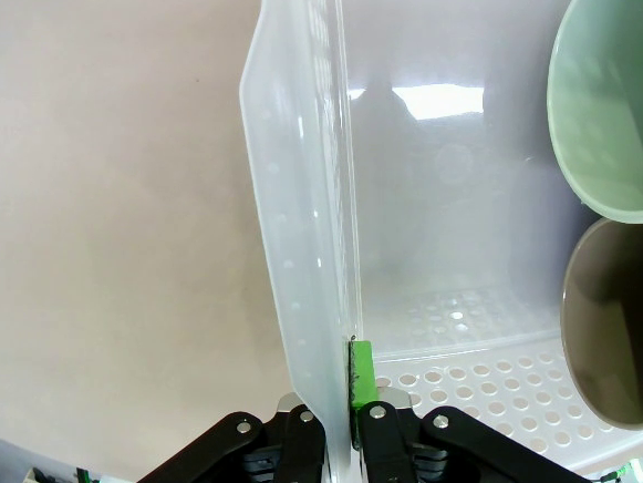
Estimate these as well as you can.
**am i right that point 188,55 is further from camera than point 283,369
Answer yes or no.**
No

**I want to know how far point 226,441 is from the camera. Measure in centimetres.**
9.0 centimetres from the camera.

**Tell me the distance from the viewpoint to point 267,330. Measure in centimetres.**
Its depth is about 19.8 centimetres.

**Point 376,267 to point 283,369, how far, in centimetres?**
Looks like 8.0 centimetres.

